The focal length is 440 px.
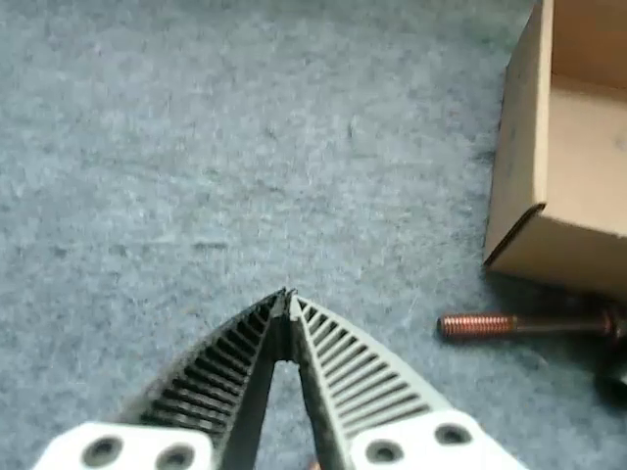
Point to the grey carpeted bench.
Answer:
[197,147]

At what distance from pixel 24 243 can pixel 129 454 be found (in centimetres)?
16.8

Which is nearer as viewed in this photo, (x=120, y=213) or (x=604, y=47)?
(x=120, y=213)

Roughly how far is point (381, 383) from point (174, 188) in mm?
160

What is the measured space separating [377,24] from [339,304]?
7.73 inches

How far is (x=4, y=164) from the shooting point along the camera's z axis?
22.2 centimetres

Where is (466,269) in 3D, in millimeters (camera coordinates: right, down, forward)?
(69, 16, 200)

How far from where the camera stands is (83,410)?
0.17 meters

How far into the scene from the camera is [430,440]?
73 millimetres

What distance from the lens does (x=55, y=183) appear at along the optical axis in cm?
21.7

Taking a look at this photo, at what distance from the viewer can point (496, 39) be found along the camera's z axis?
286mm

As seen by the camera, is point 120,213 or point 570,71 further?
point 570,71

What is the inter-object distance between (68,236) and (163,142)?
0.07 m

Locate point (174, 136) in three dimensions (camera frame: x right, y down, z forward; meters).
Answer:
(-0.073, -0.052, 0.235)

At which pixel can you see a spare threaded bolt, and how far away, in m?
(510, 324), 0.180 m

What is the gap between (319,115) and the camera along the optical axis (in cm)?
24.6

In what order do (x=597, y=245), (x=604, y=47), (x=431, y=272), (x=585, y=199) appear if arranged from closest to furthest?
1. (x=597, y=245)
2. (x=431, y=272)
3. (x=585, y=199)
4. (x=604, y=47)

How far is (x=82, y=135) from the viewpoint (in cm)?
23.3

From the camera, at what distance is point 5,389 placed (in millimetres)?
168
